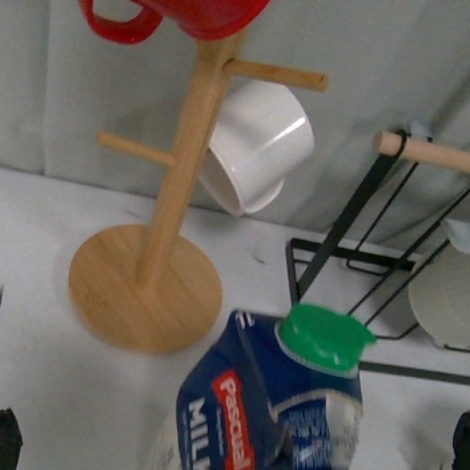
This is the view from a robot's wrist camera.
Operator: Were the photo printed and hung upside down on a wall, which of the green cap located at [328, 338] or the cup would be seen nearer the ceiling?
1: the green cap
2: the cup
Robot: 1
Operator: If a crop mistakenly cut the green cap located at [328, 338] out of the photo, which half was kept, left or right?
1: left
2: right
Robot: 1
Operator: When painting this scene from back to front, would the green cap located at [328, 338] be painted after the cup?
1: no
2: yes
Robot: 2
